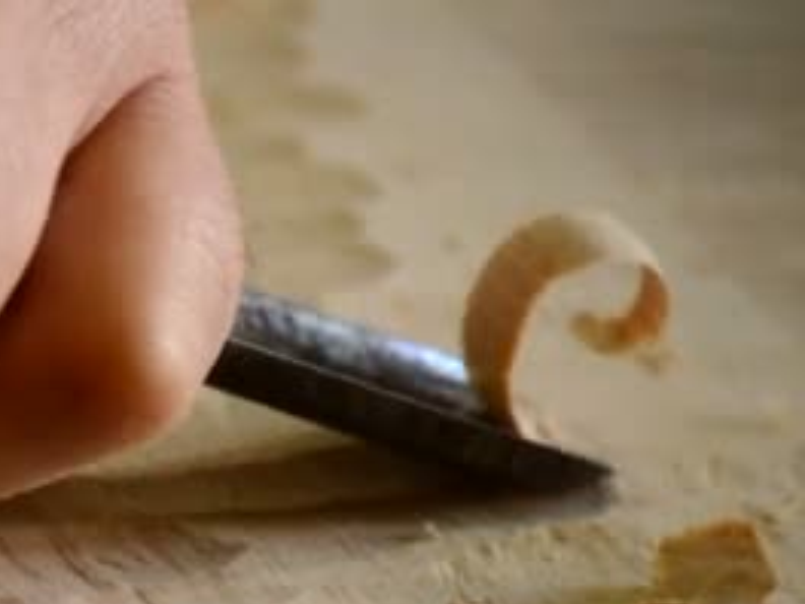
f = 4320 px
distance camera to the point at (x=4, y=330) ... 15.1 in.
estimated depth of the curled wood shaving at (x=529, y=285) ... 16.7 in.
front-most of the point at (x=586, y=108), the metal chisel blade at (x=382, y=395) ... The metal chisel blade at (x=382, y=395).
